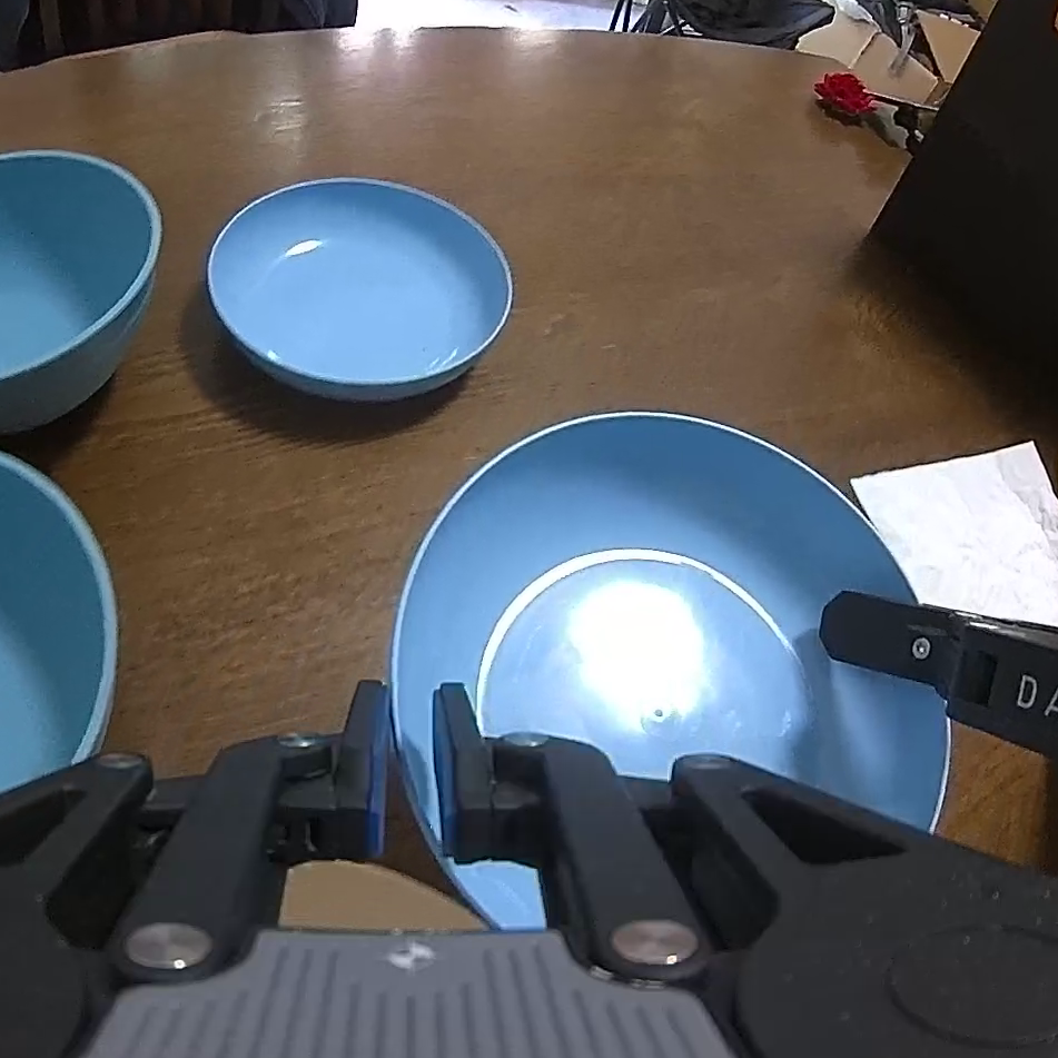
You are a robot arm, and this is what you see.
Look at the white paper napkin at [976, 525]: is the small blue plate at [361, 303] to its left or its right in the photo? left
To place the white paper napkin at [976, 525] at the big blue plate at [664, 625], which direction across the image would it travel, left or right? left
Is the big blue plate at [664, 625] found to the left or right of the tiny red flower at [844, 91] in this wrist-cam image? left
Okay, so there's the small blue plate at [361, 303]. Is the tiny red flower at [844, 91] farther from the camera than that, or closer? farther
